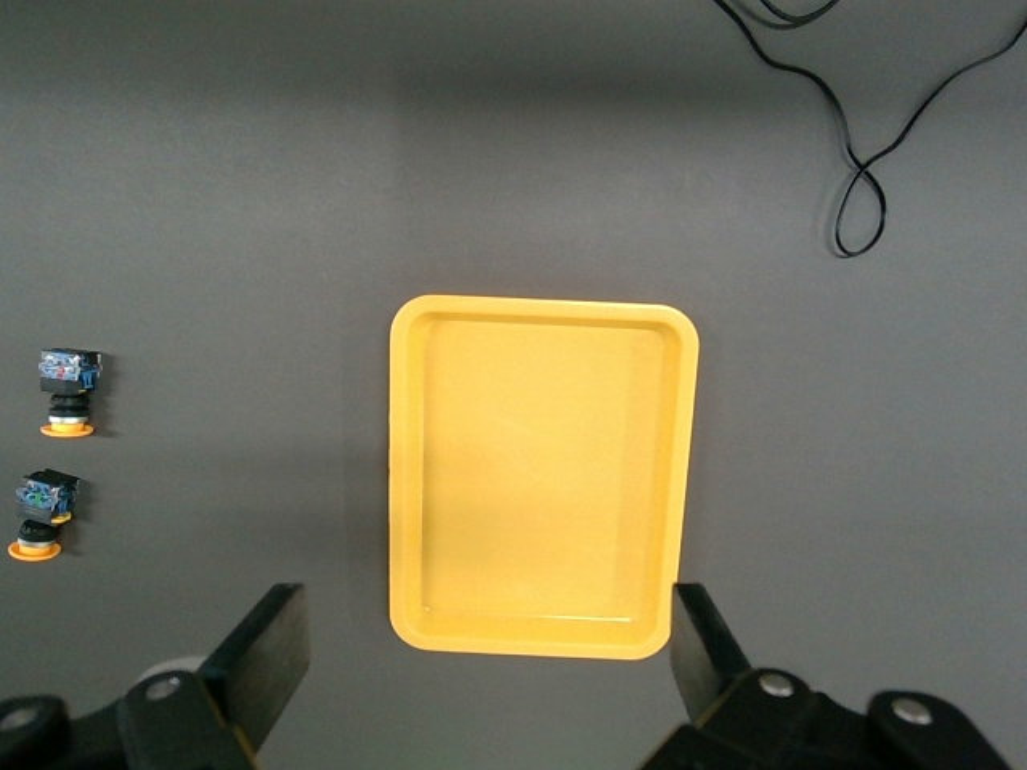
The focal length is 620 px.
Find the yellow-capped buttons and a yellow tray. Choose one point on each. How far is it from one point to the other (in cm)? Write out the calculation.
Yellow-capped buttons: pixel (40, 514), depth ~ 57.0 cm
Yellow tray: pixel (546, 482), depth ~ 58.0 cm
Offset across the image ~ 46.9 cm
Depth offset = 58.0 - 57.0 = 1.0 cm
Distance = sqrt(offset across the image**2 + depth offset**2) = sqrt(46.9**2 + 1.0**2) = 46.9 cm
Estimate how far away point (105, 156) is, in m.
0.54
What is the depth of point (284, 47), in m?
0.52
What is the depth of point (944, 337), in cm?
54.9
